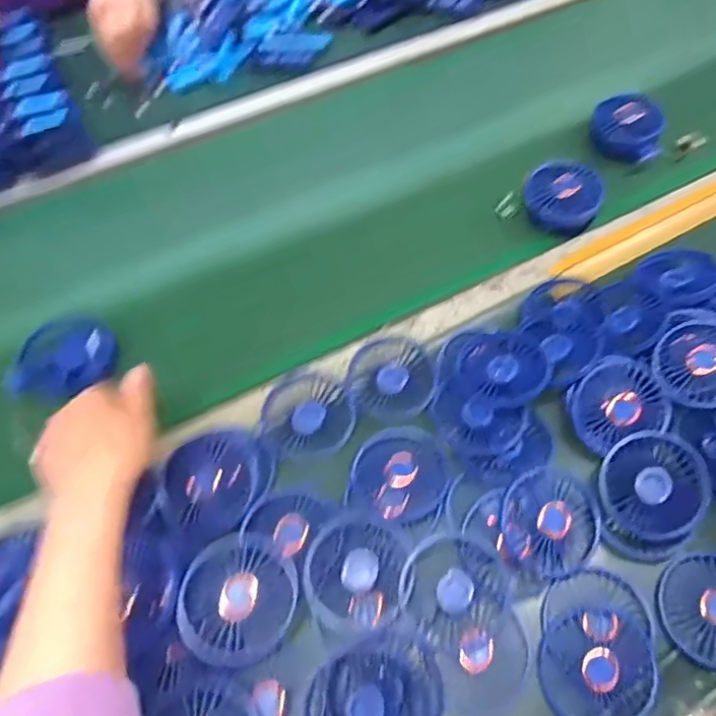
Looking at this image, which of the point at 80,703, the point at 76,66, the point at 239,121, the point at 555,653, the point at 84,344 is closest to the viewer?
the point at 80,703

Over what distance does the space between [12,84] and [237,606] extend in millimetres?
732

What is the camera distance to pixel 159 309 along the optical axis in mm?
706

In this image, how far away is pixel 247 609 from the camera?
0.45m

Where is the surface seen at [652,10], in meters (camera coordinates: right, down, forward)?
(0.510, -0.599, 0.948)

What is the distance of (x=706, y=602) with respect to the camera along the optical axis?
42.3 centimetres

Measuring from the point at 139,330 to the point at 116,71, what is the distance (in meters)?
0.38

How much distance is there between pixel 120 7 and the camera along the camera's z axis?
0.80 meters

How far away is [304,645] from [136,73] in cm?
76.7

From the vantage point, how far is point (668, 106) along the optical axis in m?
1.04

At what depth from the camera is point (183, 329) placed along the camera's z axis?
720 millimetres

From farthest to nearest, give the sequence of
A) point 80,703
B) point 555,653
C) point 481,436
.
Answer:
point 481,436 → point 555,653 → point 80,703

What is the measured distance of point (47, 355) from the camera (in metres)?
0.60

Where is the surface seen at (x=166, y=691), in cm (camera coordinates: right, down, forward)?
(-13.8, 24.4, 43.0)

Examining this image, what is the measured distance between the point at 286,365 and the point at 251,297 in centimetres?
9.9

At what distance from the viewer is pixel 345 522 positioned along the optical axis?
489mm

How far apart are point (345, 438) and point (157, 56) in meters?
0.63

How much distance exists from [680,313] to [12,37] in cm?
93.1

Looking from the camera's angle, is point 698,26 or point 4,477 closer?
point 4,477

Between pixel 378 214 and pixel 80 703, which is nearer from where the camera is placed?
pixel 80 703

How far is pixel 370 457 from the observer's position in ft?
1.70

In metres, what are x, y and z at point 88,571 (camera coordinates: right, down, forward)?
(-0.174, 0.141, 0.395)

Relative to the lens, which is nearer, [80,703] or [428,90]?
[80,703]
